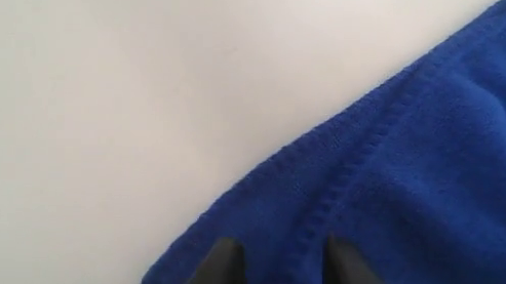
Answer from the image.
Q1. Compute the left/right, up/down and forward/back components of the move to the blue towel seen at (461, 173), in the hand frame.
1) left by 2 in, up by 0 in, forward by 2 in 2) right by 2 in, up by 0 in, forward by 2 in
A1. 2)

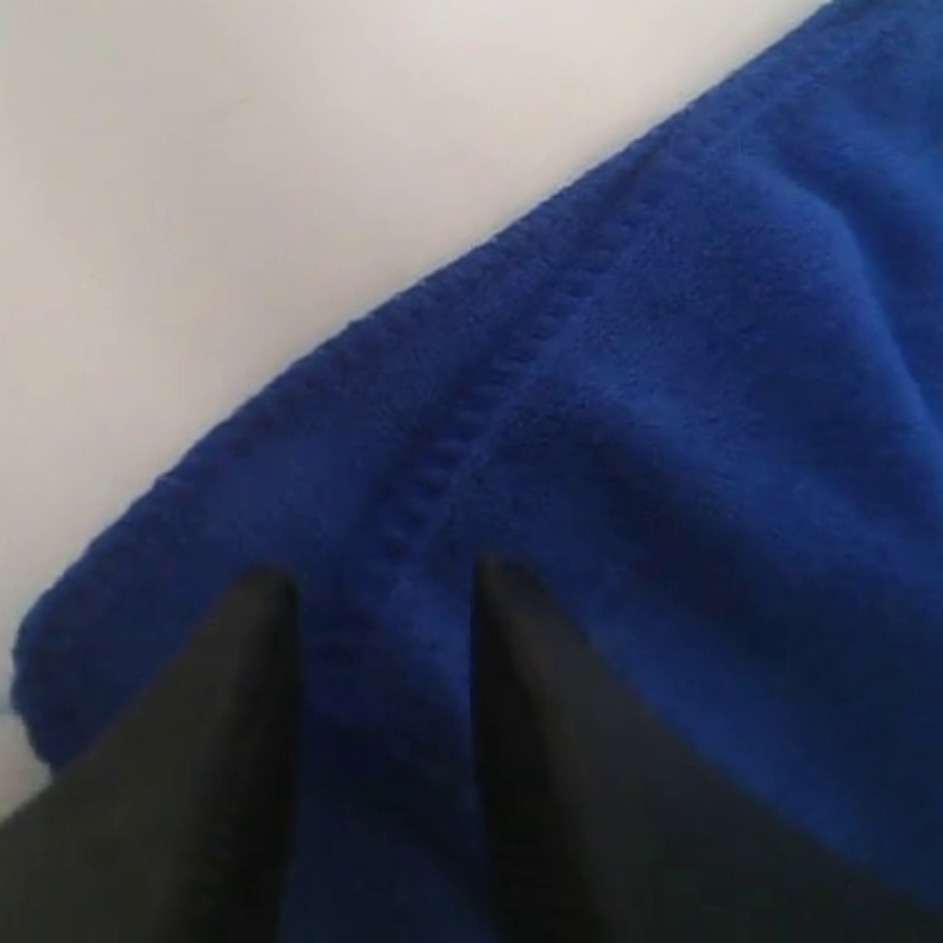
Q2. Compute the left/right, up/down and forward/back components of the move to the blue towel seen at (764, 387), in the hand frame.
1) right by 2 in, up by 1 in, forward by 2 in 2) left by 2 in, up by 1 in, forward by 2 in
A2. 1)

